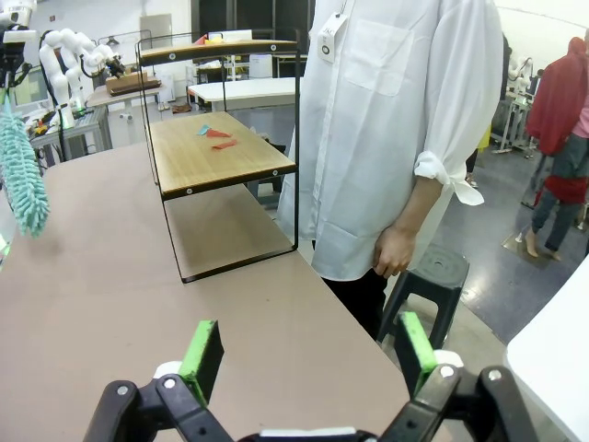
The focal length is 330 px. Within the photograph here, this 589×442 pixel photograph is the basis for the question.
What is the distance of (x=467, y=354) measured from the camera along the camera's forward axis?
129.0 cm

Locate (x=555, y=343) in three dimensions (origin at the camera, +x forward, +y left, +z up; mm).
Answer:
(388, -413, -180)

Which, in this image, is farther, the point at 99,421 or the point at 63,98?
the point at 63,98

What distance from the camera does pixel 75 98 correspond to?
6.865 ft

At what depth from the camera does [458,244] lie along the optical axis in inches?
78.51

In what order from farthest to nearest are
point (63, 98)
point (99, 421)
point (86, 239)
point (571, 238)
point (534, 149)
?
point (534, 149)
point (571, 238)
point (63, 98)
point (86, 239)
point (99, 421)

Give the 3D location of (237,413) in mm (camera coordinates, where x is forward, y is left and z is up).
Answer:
(331, 65, -207)

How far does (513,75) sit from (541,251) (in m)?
2.76

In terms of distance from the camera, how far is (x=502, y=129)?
370.4 cm

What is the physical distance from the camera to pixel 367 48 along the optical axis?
0.55 metres

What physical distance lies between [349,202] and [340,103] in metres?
0.20

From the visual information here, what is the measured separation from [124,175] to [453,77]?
0.85m

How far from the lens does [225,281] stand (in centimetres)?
51.7

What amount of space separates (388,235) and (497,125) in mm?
4249

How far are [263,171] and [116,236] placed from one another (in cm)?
35.9

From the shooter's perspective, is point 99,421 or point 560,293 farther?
point 560,293

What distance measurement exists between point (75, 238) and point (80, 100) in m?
2.28

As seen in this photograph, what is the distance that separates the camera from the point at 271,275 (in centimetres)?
53.0

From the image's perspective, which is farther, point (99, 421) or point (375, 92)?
point (375, 92)

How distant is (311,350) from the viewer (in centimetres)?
40.9

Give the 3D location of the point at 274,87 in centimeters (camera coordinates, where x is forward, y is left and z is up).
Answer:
(203.8, 13.8, 94.3)

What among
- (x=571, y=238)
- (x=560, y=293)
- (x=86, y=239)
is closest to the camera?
(x=560, y=293)

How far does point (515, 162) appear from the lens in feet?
11.12
